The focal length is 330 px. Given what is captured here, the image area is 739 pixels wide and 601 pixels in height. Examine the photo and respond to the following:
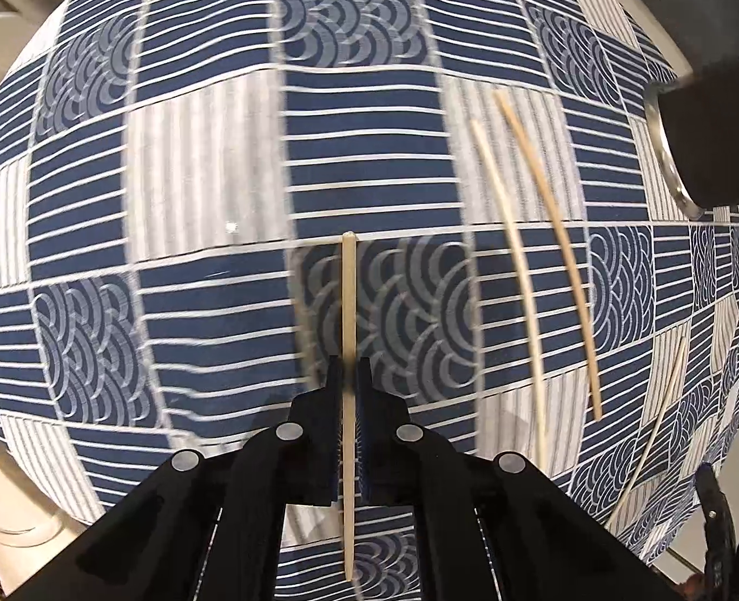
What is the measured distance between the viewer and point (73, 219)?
96 millimetres

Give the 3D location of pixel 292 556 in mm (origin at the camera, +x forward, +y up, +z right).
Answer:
(129, -130, -35)

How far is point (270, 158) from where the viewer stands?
0.110 metres

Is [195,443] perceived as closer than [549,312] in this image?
Yes

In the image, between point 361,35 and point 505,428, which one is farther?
point 505,428

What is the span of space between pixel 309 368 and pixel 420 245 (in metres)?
0.062

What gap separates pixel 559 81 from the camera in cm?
13.0

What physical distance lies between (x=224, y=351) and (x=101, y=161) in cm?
9.7

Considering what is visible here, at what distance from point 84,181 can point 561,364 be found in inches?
9.20

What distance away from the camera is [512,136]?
12.7 centimetres

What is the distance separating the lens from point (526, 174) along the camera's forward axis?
13.0cm

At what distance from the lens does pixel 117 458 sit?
0.109 meters

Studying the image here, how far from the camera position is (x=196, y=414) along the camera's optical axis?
0.114 m

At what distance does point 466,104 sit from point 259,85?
0.087 meters

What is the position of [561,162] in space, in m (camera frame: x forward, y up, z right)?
(0.133, 0.065, 0.095)

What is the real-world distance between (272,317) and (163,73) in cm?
11.6

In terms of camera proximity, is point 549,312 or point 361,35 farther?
point 549,312

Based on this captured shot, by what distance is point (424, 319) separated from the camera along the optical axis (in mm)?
127

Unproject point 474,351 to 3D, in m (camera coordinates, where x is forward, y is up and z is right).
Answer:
(0.132, -0.021, 0.043)

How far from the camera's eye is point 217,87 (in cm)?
10.3

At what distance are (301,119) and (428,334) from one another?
0.096 metres
